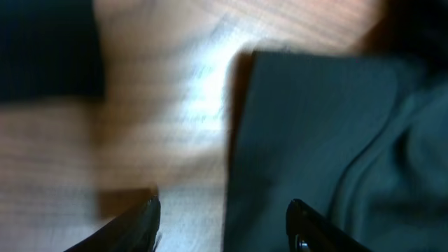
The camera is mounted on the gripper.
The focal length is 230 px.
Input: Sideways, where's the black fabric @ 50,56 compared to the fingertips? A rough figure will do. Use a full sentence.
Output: The lateral move that lines the hand up with the black fabric @ 50,56 is 60 mm left.
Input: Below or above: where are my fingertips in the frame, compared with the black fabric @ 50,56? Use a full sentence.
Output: The fingertips appear below the black fabric @ 50,56 in the frame.
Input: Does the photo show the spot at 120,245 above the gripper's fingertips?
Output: No.
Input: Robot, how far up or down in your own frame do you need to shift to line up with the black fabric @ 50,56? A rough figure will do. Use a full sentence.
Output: Looking through the wrist camera, the vertical separation between the gripper's forward line and the black fabric @ 50,56 is 60 mm up.
